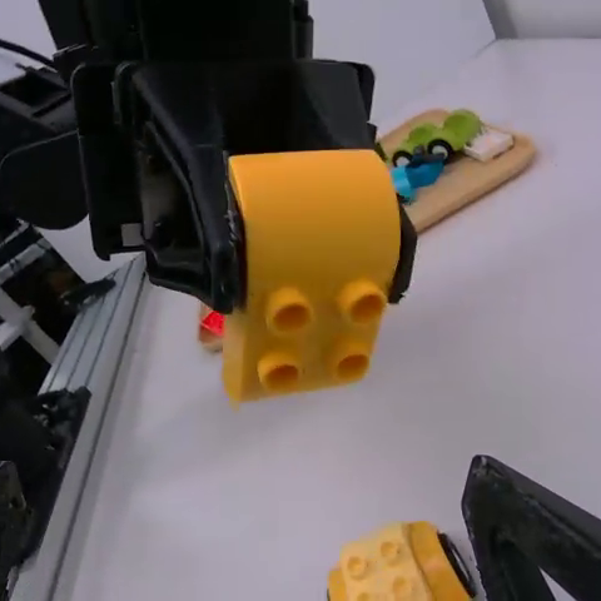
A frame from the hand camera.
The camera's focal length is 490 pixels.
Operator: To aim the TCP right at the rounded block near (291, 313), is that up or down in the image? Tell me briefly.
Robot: I'd say up.
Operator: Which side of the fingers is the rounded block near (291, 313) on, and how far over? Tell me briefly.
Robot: Roughly 0.9 cm right.
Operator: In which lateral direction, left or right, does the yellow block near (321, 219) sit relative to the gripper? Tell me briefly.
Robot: Right, that's it.
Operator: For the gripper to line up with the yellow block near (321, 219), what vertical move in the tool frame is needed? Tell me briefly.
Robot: It's 4.7 cm up.
